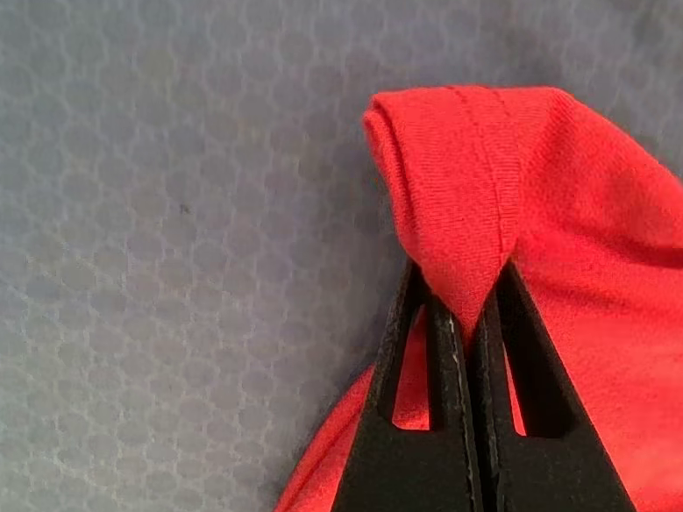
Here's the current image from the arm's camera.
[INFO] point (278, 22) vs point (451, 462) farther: point (278, 22)
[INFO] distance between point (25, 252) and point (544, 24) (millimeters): 118
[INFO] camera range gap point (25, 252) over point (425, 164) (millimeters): 28
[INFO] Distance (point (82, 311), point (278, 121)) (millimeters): 60
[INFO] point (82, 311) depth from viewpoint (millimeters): 131
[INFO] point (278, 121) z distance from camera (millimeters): 119
